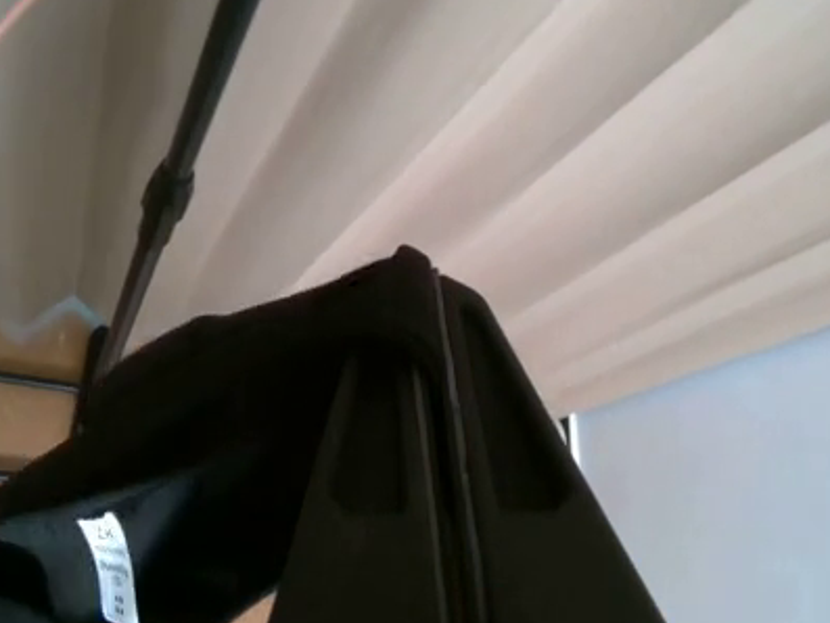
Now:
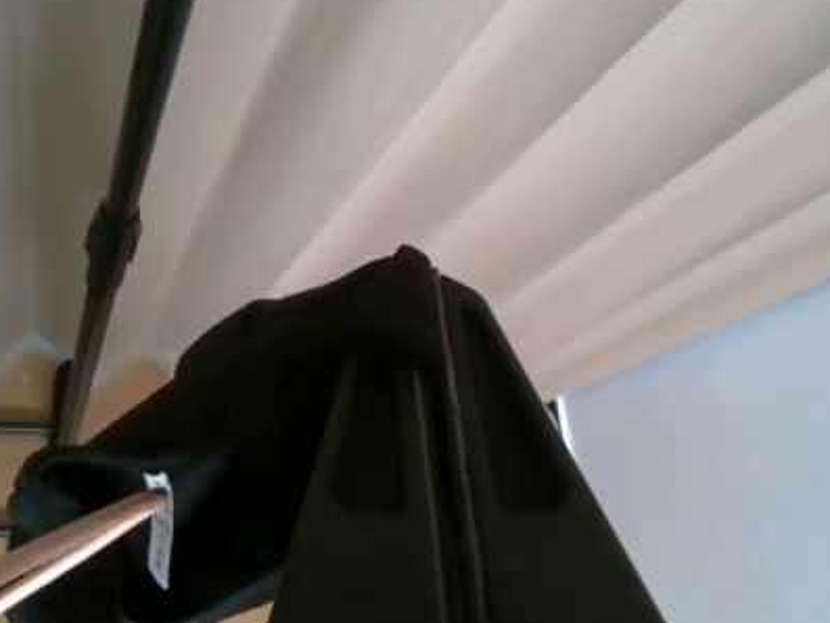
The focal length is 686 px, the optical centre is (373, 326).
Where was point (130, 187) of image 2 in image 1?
[187, 146]
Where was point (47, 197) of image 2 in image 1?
[104, 164]
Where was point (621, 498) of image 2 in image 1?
[623, 519]
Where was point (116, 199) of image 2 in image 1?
[173, 157]
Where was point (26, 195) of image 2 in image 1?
[85, 161]
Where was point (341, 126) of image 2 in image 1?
[384, 121]
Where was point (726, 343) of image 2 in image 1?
[741, 375]
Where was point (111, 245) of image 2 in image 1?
[164, 201]
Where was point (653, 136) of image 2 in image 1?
[680, 159]
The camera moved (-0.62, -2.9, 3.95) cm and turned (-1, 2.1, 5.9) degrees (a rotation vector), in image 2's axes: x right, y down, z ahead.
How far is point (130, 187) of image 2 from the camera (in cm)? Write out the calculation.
Same point in image 1: (187, 146)
Lens distortion: small
Corrected for the turn = (187, 146) rotated by (1, -2.1, -5.9) degrees = (140, 153)
Shift in y = 153 - 187 = -34 px
Pixels from centre = 153 - 326 = -173 px
Depth = (focal length · move down - pixels from centre · move ahead) / shift = (686 · (-2.9) - (-173) · 3.95) / (-34) = (-1989.4 - (-683.35)) / (-34) = -1306.05 / (-34) = 38.4 cm
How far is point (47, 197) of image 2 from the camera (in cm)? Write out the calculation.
Same point in image 1: (104, 164)
Lens distortion: small
Corrected for the turn = (104, 164) rotated by (1, -2.1, -5.9) degrees = (57, 179)
Shift in y = 179 - 197 = -18 px
Pixels from centre = 179 - 326 = -147 px
Depth = (focal length · move down - pixels from centre · move ahead) / shift = (686 · (-2.9) - (-147) · 3.95) / (-18) = (-1989.4 - (-580.65)) / (-18) = -1408.75 / (-18) = 78.3 cm
